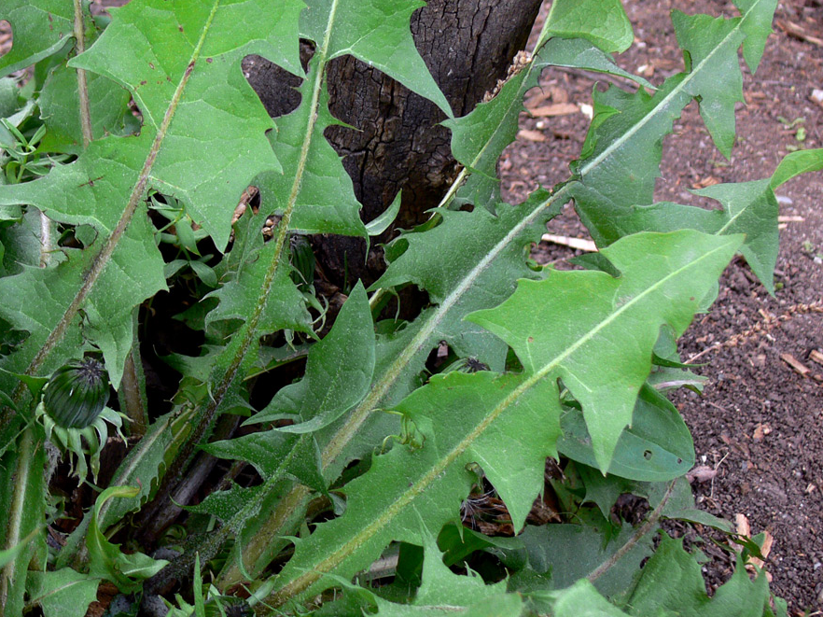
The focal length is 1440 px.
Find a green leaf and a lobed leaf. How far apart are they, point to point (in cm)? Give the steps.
Green leaf: at (174, 127), depth ≈ 41.6 cm
Lobed leaf: at (523, 403), depth ≈ 39.5 cm
Difference across the image ≈ 12.5 cm
Depth difference = 41.6 - 39.5 = 2.1 cm
Total distance = √(difference across the image² + depth difference²) = √(12.5² + 2.1²) = 12.7 cm
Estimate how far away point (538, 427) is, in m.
0.392
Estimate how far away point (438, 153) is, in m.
0.520
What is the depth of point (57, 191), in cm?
41.5
